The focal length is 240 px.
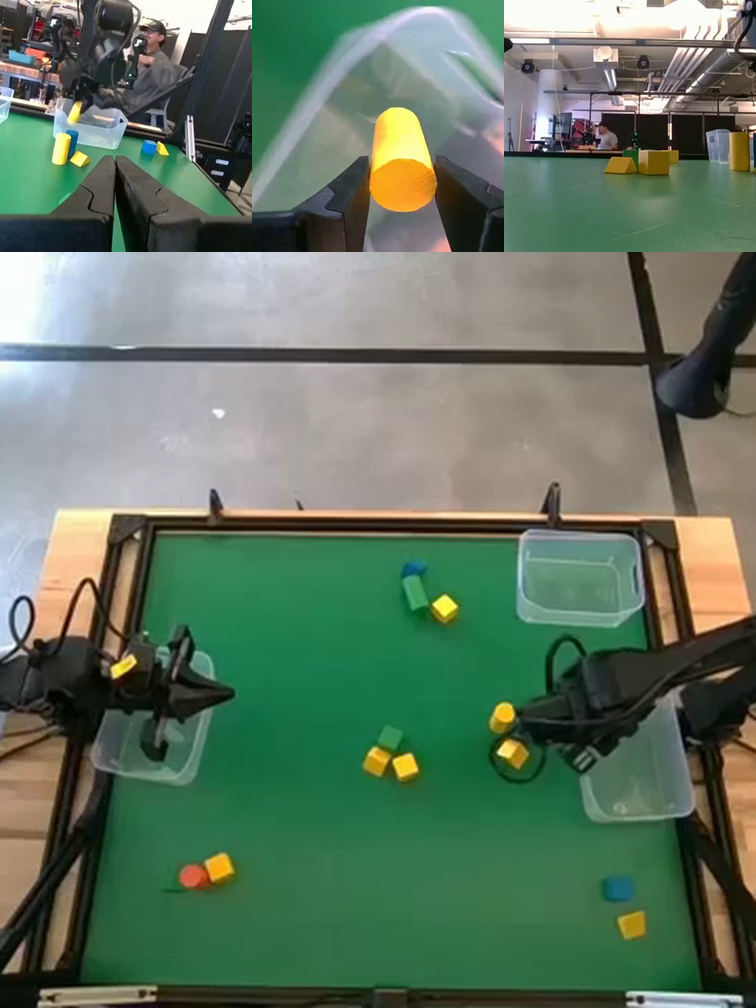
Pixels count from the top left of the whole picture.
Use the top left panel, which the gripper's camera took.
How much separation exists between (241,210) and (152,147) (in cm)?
25.9

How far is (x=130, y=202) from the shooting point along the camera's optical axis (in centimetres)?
7.9

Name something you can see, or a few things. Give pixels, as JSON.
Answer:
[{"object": "seated person", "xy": [152, 53]}]

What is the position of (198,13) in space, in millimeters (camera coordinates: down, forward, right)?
(-1827, 4044, 1149)

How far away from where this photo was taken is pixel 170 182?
22.27 inches

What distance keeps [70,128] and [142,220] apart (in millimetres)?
548

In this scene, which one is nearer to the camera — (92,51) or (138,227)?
(138,227)

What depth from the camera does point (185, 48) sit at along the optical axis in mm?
3885

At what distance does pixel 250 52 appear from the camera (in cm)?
252.9

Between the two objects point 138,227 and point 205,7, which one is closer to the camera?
point 138,227

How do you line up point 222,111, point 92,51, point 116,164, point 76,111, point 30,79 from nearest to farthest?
point 116,164 → point 92,51 → point 76,111 → point 30,79 → point 222,111

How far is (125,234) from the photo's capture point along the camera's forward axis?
0.086 m

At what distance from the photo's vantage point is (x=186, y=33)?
13.423 ft

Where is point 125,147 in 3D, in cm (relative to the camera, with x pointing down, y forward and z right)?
(6.0, 69.5, -0.4)

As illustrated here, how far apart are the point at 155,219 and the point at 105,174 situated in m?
0.029

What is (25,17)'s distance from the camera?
432.8 centimetres

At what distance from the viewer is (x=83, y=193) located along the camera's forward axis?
2.68 inches

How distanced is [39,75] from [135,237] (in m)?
1.725
